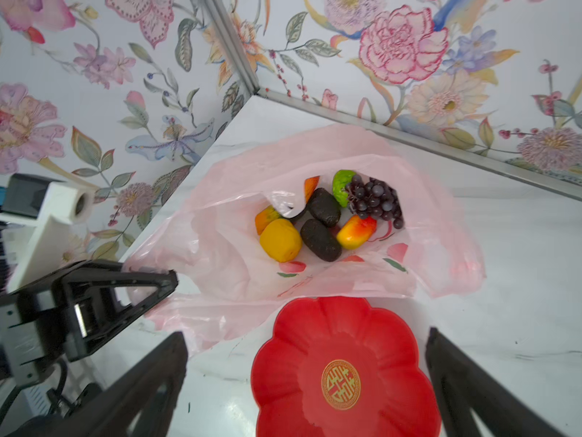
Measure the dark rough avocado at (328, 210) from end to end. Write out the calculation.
Real span ≈ 6.9 cm
Edges: (311, 196), (339, 218)
Apparent span = √((339 - 311)² + (218 - 196)²) = 36 px
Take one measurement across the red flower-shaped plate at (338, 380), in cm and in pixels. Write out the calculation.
Real span ≈ 23.4 cm
Edges: (252, 366), (417, 366)
Apparent span = 417 - 252 = 165 px
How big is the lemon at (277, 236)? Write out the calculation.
Real span ≈ 7.4 cm
Edges: (268, 224), (294, 258)
Apparent span = √((294 - 268)² + (258 - 224)²) = 43 px
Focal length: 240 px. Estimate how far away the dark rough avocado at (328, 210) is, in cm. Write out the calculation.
Distance from the camera = focal length × real span / apparent span = 240 × 6.9 / 36 = 46.0 cm
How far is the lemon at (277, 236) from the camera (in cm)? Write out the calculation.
Distance from the camera = focal length × real span / apparent span = 240 × 7.4 / 43 = 41.3 cm
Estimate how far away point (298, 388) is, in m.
0.383
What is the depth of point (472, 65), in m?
0.393
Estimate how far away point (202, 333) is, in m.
0.239
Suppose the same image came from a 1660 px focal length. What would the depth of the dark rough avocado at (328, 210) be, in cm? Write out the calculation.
Distance from the camera = focal length × real span / apparent span = 1660 × 6.9 / 36 = 318.2 cm
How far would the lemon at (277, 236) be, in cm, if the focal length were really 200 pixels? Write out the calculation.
Distance from the camera = focal length × real span / apparent span = 200 × 7.4 / 43 = 34.4 cm
